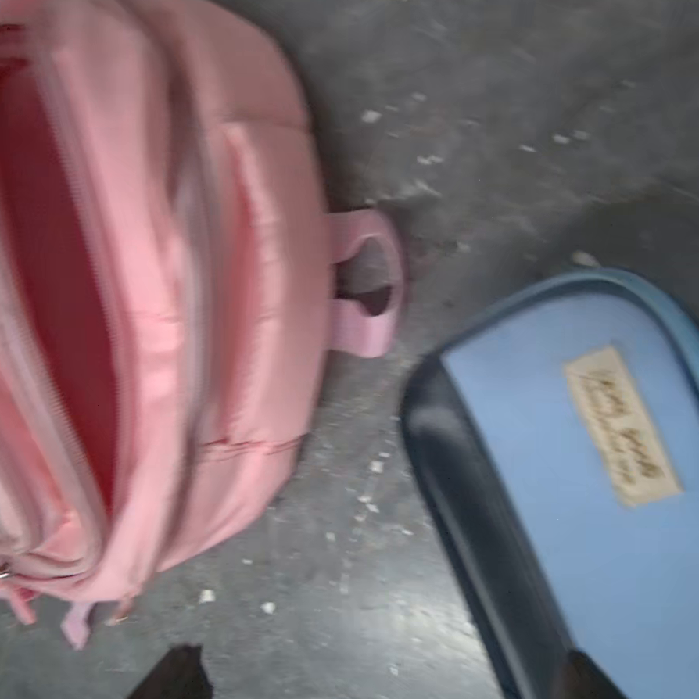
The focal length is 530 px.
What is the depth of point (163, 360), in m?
0.204
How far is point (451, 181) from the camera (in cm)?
23.7
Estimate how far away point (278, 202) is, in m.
0.214
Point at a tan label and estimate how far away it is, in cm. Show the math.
Position in the image: (622, 425)
Edges: (586, 354), (653, 501)
Apparent size = sqrt((653 - 586)**2 + (501 - 354)**2) = 162 px
Real size ~ 5.3 cm
Depth = focal length * real size / apparent size = 530 * 5.3 / 162 = 17.3 cm
